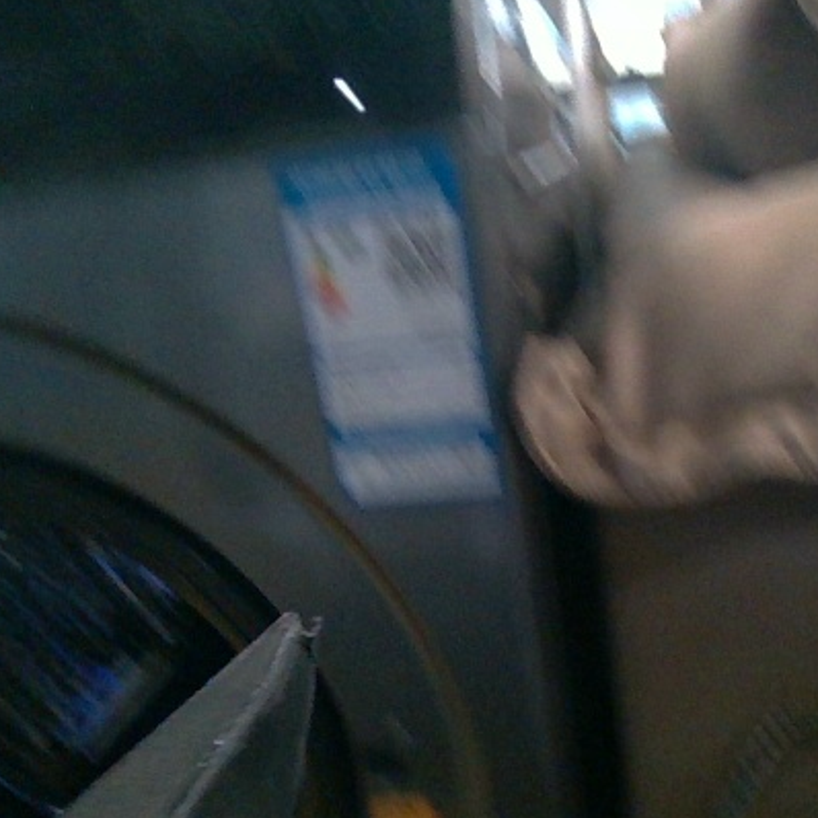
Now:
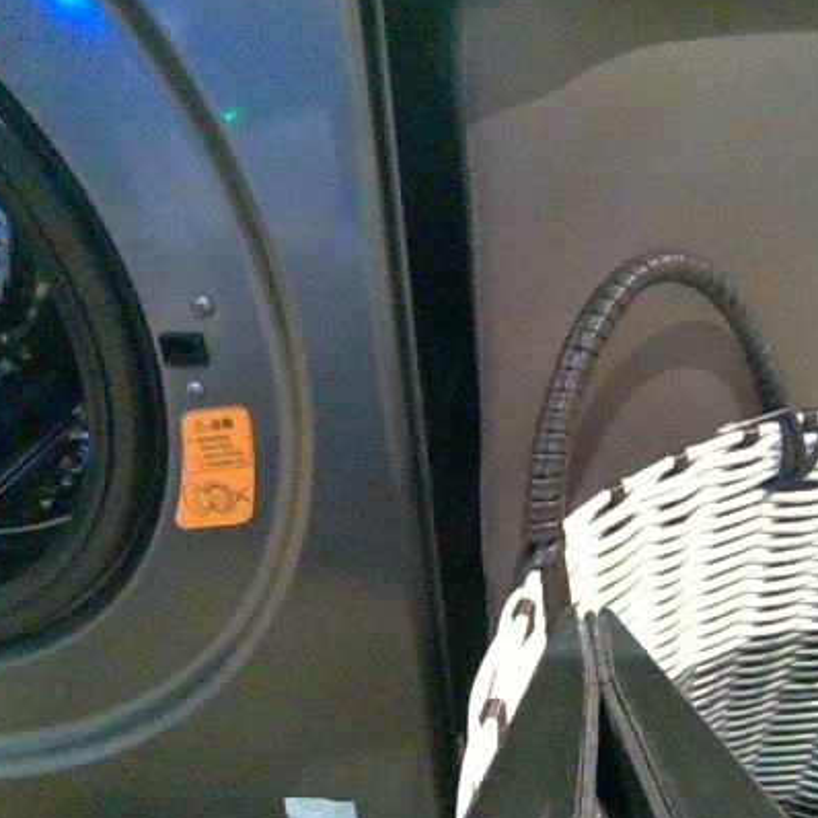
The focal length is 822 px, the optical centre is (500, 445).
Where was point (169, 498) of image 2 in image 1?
out of view
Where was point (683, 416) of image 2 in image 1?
[813, 802]
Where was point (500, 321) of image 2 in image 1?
[646, 727]
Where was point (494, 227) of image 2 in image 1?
[638, 660]
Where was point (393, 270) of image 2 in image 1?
[557, 705]
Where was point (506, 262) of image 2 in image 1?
[649, 685]
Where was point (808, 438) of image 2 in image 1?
out of view
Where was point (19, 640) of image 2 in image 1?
out of view
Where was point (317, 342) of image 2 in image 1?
[496, 763]
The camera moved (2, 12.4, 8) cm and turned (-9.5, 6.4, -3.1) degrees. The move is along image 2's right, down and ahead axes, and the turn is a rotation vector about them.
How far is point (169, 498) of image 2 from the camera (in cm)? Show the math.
Match in image 1: out of view, so can't triangulate
Depth: about 37.1 cm
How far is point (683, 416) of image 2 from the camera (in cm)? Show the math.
Match in image 1: (813, 802)
Lens distortion: small
Without the rotation = (813, 802) rotated by (9.5, -6.4, 3.1) degrees = (683, 653)
Disparity in y = 653 - 416 = 237 px
Pixels from centre = 653 - 445 = 208 px
Depth = (focal length * move down - pixels from centre * move ahead) / disparity = (822 * 12.4 - 208 * 8) / 237 = (10192.8 - 1664) / 237 = 8528.8 / 237 = 36.0 cm
